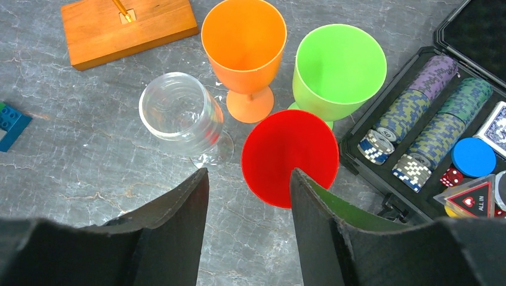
Q: In the camera image, which side of the green cup seen at 339,74 is the hand on: right or left?
A: Left.
Q: left or right: which way does the orange cup seen at 244,34 go to reach the green cup seen at 339,74?
A: Right.
